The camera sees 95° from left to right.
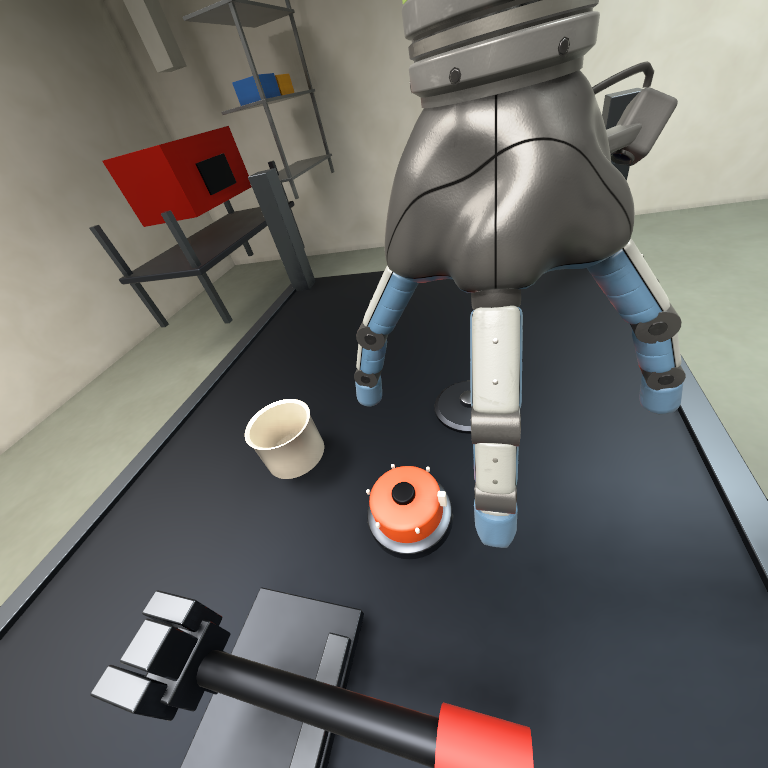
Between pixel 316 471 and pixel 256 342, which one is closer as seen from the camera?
pixel 316 471

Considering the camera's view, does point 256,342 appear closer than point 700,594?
No

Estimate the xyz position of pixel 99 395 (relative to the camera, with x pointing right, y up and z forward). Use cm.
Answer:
(-212.0, -8.6, 259.4)

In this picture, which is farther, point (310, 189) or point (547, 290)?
point (310, 189)

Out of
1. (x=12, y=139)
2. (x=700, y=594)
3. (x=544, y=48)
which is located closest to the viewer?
(x=544, y=48)

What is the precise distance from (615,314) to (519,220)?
2.555 feet

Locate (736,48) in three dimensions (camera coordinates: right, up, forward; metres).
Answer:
(2.285, 2.175, 2.256)

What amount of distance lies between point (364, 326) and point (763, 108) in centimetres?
390.9

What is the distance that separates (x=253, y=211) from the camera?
2.892 m

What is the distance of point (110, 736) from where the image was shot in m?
0.379

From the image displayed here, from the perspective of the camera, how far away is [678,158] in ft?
8.795

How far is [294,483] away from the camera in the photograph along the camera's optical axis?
0.582 meters

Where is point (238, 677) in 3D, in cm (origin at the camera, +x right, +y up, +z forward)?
(-12.1, -24.5, 29.1)

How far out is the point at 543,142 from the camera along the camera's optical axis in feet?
0.341

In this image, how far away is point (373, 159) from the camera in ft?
10.409

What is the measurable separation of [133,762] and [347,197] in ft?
12.528

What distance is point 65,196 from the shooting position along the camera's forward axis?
2617 millimetres

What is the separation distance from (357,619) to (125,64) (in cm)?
460.3

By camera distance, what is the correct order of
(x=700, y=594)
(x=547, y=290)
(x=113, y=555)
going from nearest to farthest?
(x=700, y=594) → (x=113, y=555) → (x=547, y=290)

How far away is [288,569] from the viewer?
475 millimetres

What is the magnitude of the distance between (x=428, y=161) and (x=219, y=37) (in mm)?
4100

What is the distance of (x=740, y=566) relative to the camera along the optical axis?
375 mm

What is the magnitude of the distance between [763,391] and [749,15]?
2.511 meters
